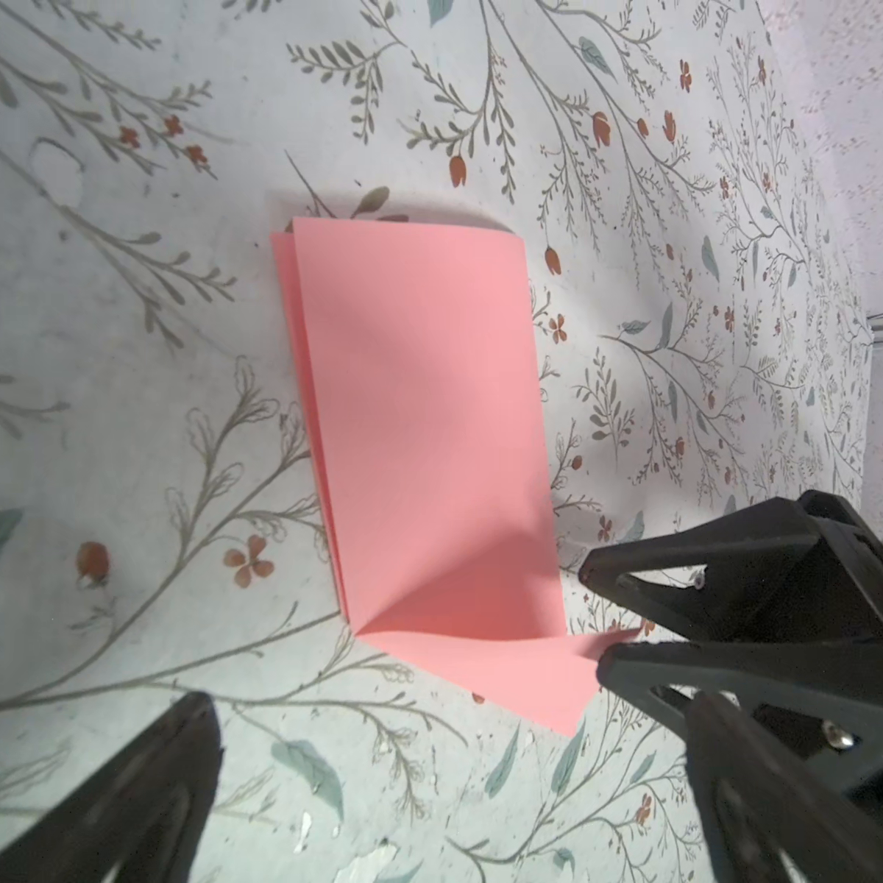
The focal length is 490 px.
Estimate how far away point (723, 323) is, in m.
0.33
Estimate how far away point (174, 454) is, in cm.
11.5
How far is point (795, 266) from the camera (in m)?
0.44
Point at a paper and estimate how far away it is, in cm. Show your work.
Location: (403, 299)
Endpoints: (374, 222), (513, 710)
Span in the image = sqrt((513 - 374)^2 + (710 - 222)^2) = 507 px
Real span ≈ 17.2 cm
Depth = focal length * real span / span in the image = 490 * 17.2 / 507 = 16.6 cm
